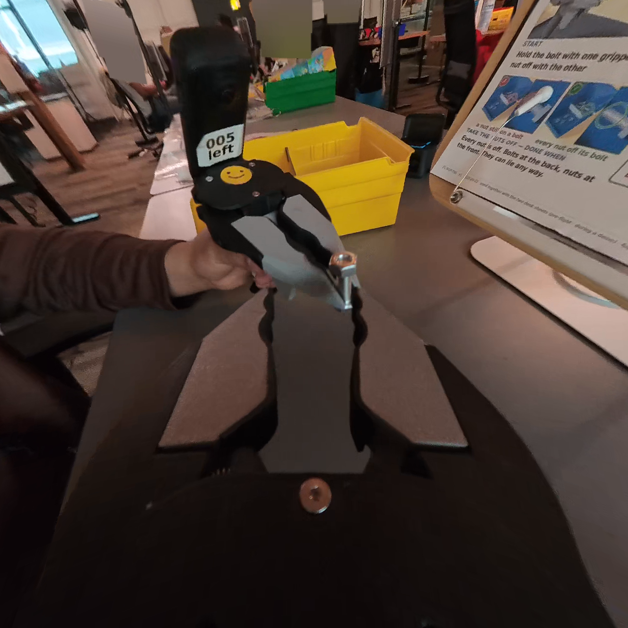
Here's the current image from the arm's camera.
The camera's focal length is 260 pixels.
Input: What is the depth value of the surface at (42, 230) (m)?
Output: The surface at (42, 230) sits about 0.315 m away.
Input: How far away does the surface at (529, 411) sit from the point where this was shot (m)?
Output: Somewhere near 0.202 m.
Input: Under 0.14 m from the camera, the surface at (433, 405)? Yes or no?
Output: Yes
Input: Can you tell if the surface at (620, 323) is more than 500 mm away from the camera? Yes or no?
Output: No
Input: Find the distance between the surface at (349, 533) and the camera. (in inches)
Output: 1.8 in, roughly.
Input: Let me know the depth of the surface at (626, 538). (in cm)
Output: Somewhere near 15.0 cm.
